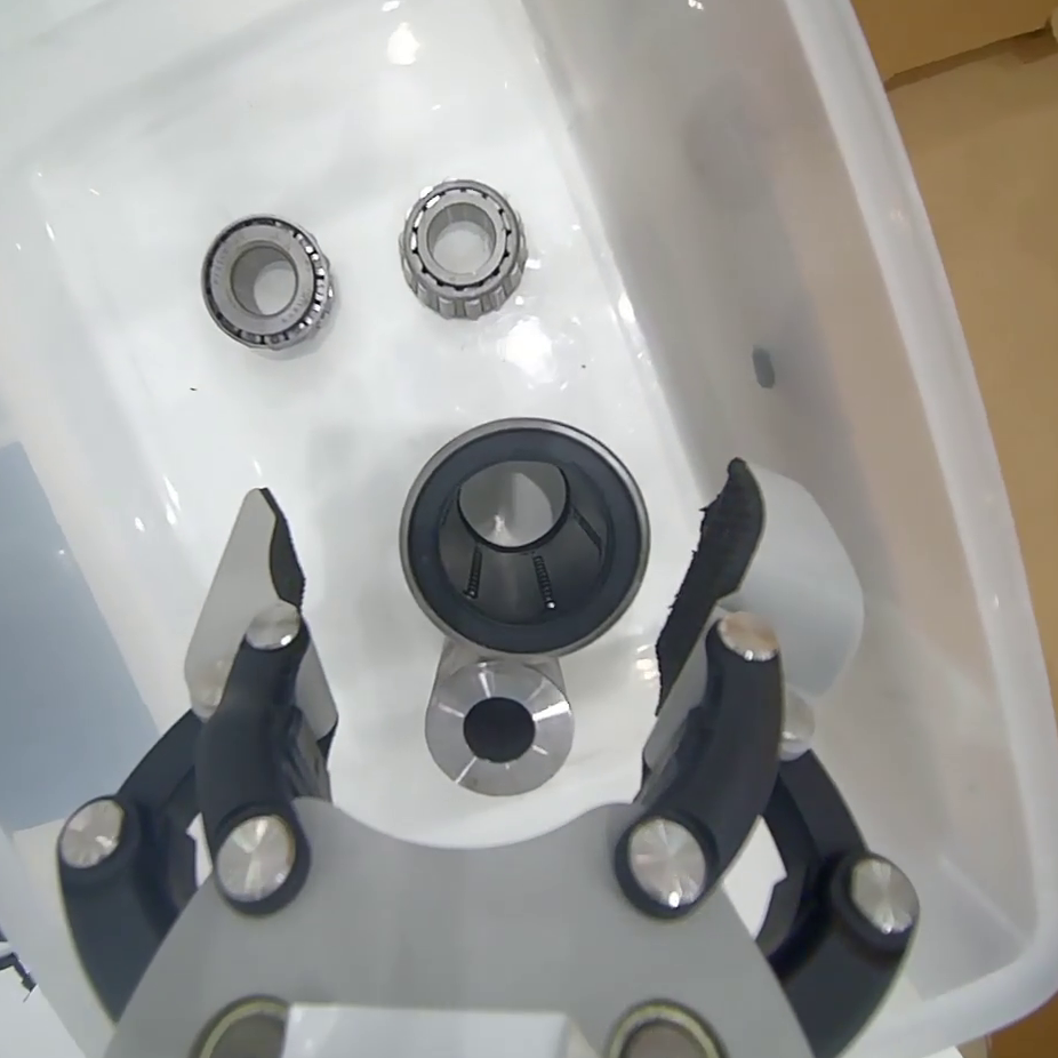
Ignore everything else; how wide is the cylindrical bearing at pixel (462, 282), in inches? about 1.4in
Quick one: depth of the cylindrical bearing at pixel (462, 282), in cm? about 15.6cm
